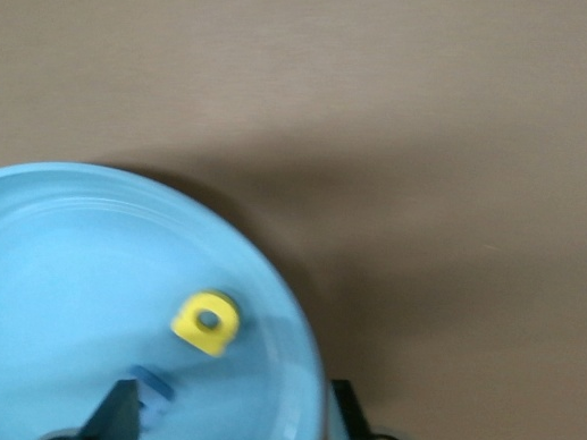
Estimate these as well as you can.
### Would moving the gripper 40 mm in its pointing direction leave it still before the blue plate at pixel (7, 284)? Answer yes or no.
no

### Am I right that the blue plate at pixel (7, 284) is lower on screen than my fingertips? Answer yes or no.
no

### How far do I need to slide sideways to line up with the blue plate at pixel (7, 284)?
100 mm to the left

